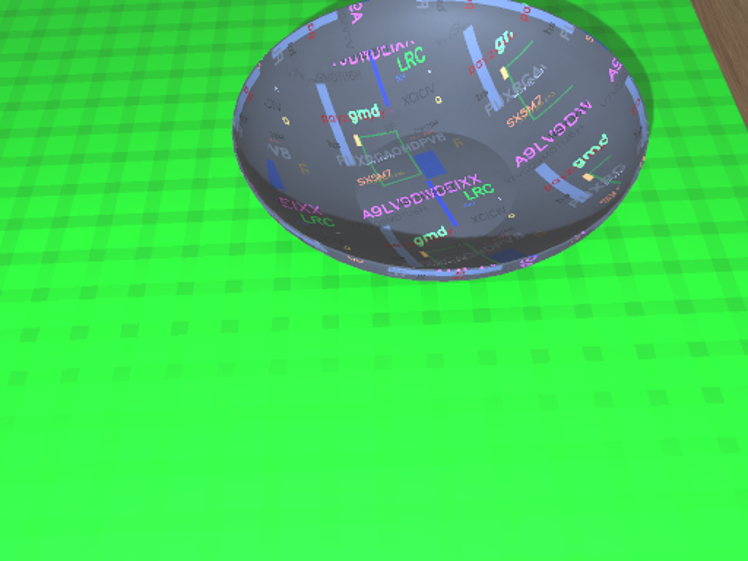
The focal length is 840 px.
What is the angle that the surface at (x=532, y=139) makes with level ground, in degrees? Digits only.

32

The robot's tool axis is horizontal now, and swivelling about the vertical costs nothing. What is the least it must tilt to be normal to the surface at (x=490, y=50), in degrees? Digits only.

47

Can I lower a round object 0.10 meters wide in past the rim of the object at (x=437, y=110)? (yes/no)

Yes

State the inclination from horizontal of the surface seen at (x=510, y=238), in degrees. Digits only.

31

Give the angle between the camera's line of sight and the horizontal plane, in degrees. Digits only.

52

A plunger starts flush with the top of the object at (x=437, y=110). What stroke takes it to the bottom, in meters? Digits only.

0.06

